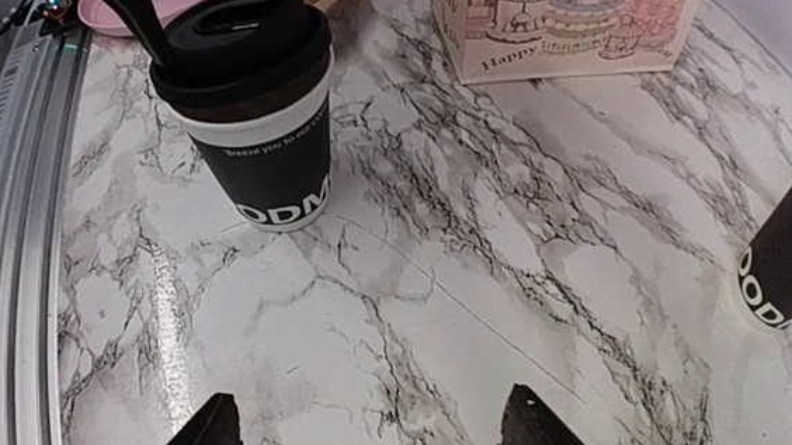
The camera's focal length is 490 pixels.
How far is the cup at (781, 274) from where the fingertips are? Answer: 256 millimeters
